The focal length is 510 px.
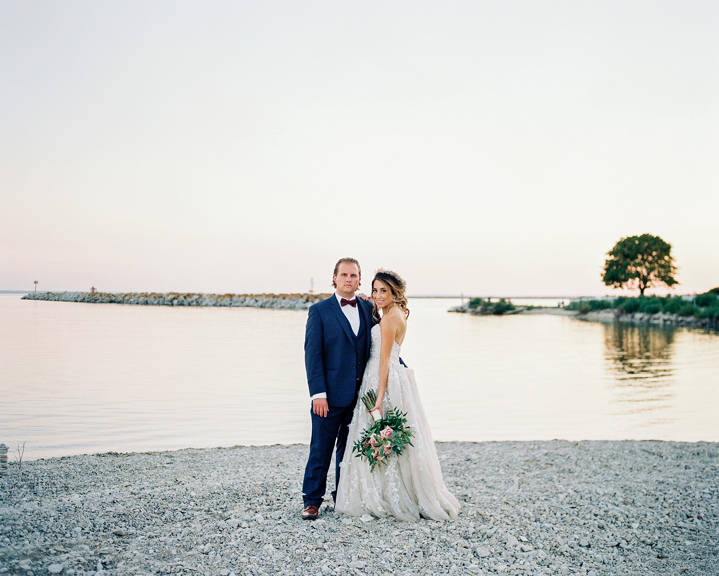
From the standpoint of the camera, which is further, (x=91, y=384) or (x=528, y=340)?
(x=528, y=340)

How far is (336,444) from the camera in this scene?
15.0 feet

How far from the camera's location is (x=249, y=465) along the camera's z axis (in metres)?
5.95

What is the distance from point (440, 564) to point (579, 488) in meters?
2.69

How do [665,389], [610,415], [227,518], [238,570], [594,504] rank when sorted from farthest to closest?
[665,389], [610,415], [594,504], [227,518], [238,570]

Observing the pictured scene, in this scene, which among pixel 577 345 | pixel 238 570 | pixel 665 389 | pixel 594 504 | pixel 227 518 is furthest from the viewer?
pixel 577 345

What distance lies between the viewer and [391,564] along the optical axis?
345cm

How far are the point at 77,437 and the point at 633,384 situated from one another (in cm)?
1224

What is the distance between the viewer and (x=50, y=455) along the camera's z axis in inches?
254

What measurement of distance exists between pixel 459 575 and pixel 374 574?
0.57 m

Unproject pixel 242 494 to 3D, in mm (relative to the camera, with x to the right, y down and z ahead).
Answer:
(-1085, 1921, 4773)

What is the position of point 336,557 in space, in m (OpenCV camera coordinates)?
(-0.16, 1.84, 3.51)

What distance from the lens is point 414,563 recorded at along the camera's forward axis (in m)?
3.49

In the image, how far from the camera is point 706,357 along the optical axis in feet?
58.9

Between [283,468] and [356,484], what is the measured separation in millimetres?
1919

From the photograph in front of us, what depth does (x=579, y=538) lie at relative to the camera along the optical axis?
4141 mm

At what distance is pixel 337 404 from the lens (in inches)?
165

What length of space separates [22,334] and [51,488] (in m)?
19.5

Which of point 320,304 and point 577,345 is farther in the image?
point 577,345

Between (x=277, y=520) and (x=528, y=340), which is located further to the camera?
(x=528, y=340)

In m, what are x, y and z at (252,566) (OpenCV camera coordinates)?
(-0.70, 1.82, 3.35)

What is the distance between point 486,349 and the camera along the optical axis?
67.8ft

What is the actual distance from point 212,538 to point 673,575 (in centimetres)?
334
